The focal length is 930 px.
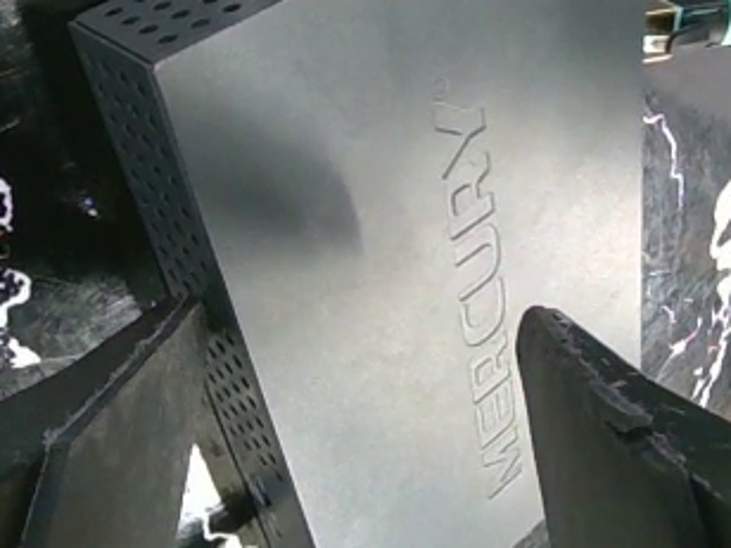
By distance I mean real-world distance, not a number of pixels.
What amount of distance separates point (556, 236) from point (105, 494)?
0.362 ft

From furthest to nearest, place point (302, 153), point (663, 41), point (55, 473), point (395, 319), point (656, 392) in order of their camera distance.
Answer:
1. point (663, 41)
2. point (395, 319)
3. point (302, 153)
4. point (656, 392)
5. point (55, 473)

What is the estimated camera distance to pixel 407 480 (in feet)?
0.606

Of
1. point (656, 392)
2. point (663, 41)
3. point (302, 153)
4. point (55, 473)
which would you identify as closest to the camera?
point (55, 473)

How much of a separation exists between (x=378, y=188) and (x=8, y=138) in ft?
0.179

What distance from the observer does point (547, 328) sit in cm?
13.6

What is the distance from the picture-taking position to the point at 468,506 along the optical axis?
0.204m

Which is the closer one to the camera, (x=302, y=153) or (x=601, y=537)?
(x=601, y=537)

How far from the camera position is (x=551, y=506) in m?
0.131

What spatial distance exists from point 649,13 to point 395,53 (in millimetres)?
91

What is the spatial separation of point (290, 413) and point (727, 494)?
0.089 m

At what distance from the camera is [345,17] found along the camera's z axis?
0.126 m

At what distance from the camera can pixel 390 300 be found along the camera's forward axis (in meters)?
0.158

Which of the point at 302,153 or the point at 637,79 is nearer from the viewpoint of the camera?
the point at 302,153

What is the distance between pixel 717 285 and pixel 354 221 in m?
0.206

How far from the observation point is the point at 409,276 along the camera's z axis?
0.519 feet

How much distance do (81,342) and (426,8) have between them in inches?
3.06

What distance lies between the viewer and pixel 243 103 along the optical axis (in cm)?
12.1

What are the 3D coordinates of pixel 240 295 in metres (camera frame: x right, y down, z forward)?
(-0.018, 0.003, 0.136)

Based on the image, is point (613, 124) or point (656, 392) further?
point (613, 124)

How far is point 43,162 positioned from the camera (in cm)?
13.5

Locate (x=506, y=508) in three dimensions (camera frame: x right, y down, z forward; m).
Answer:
(0.032, 0.053, 0.216)

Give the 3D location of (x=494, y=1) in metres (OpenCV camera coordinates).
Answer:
(0.020, -0.043, 0.143)
